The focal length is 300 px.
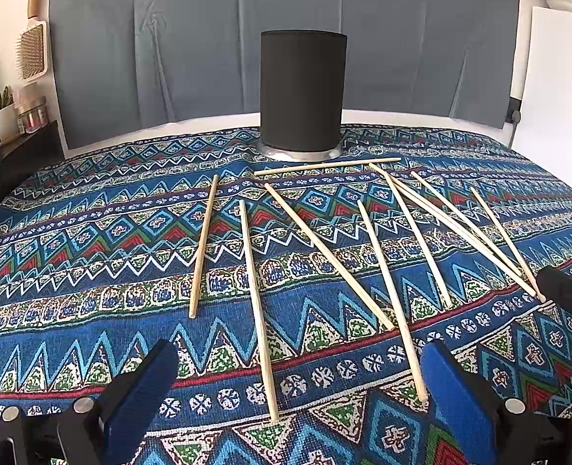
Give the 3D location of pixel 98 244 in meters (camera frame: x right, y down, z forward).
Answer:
(-0.161, 0.007, 0.222)

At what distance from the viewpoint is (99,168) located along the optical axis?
1.236 feet

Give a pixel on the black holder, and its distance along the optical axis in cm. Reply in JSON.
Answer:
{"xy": [303, 96], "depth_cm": 32.9}

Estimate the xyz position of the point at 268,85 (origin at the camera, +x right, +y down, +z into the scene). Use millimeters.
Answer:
(-22, -183, 340)

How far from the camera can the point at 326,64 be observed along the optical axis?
0.311 m

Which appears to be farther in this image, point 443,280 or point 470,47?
point 470,47

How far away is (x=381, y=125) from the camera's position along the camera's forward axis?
0.538 meters

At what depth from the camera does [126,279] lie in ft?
0.622

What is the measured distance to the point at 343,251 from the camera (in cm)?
21.9

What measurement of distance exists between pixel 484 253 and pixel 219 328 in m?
0.218

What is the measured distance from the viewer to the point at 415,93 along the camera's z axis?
2.079 feet

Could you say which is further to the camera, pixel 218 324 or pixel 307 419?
pixel 218 324

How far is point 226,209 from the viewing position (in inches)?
10.58

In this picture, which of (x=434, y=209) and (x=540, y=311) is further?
(x=434, y=209)

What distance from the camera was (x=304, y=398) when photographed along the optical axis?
125mm

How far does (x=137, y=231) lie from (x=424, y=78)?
707 millimetres

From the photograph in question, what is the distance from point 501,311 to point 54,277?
337mm

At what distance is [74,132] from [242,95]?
1.204ft
